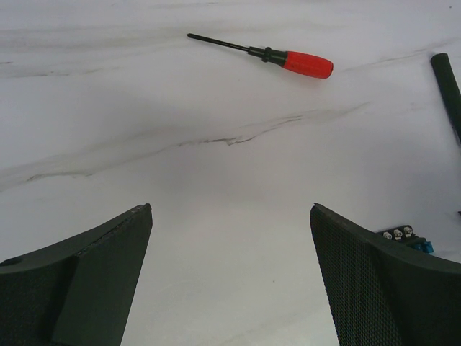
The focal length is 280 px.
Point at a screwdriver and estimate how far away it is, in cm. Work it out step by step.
Position in the image: (310, 65)
Edges: (187, 34), (332, 71)
Span in the image = √((332 − 187)² + (71 − 34)²) = 150 px
True span ≈ 16.6 cm
Depth = focal length × true span / span in the image = 280 × 16.6 / 150 = 31.0 cm
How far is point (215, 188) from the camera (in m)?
0.271
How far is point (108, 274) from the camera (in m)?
0.102
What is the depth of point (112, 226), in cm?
10.9
